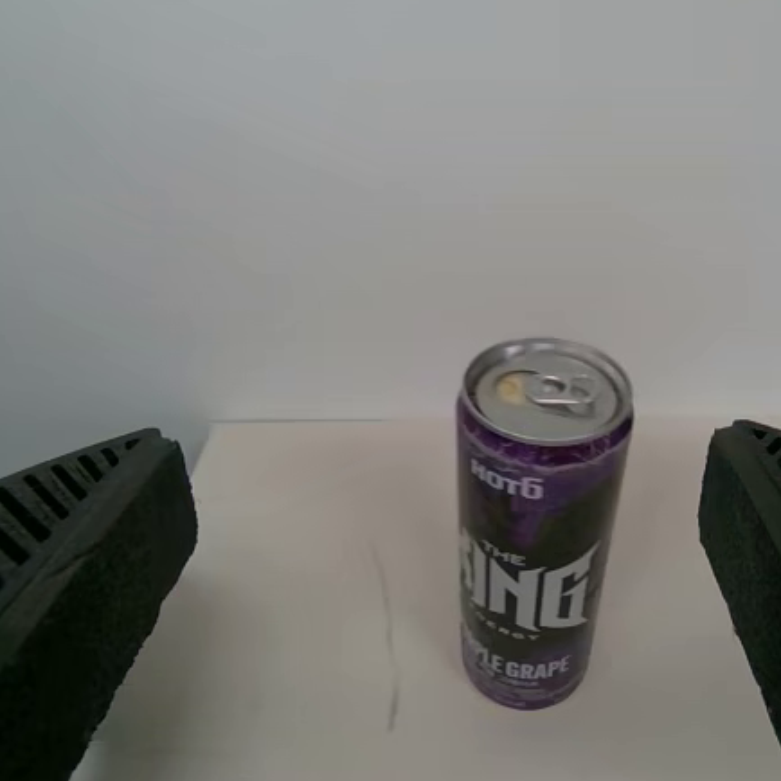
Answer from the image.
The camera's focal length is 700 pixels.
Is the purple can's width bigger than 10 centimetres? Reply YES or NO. NO
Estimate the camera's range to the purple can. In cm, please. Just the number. 22.3
